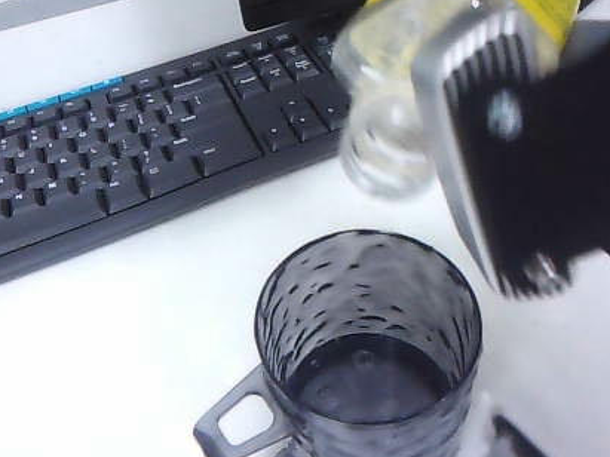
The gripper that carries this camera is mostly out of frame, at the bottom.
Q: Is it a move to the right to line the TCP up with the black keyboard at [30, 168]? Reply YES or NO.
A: NO
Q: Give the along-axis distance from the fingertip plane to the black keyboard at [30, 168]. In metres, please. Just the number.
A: 0.300
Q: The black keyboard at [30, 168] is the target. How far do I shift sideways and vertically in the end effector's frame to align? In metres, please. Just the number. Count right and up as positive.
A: -0.156, -0.118
